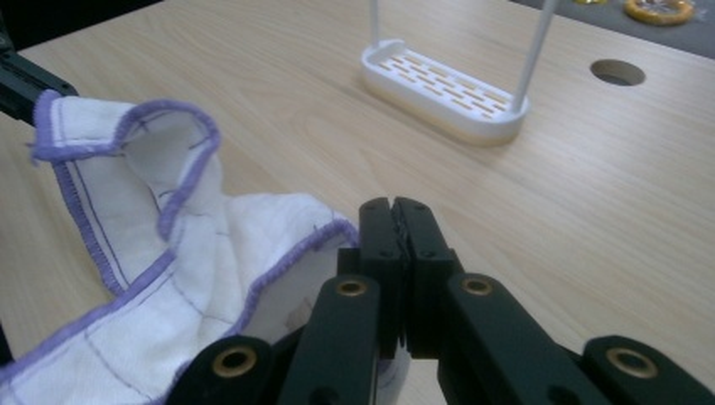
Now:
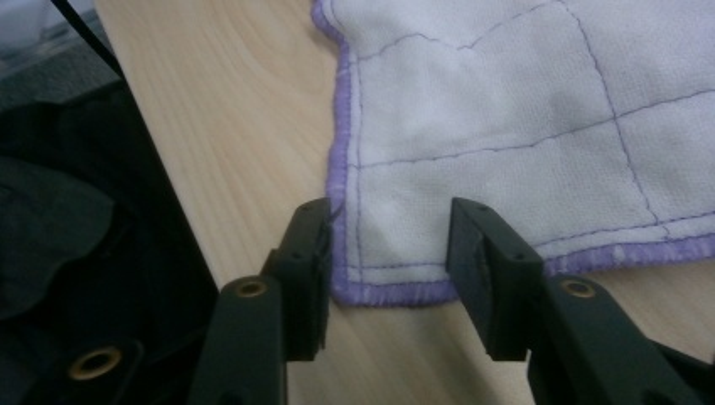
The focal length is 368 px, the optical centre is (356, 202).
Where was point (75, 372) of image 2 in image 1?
on the gripper
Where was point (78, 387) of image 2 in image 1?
on the gripper
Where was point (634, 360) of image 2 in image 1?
on the gripper
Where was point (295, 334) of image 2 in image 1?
on the gripper
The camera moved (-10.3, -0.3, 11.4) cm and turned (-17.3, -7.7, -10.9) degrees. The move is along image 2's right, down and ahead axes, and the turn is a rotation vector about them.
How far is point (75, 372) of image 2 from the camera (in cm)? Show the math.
Same point in image 1: it moves with the camera, so can't triangulate
Depth by eye: about 5.3 cm
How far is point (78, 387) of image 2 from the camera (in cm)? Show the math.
Same point in image 1: it moves with the camera, so can't triangulate
Depth by eye: about 5.1 cm
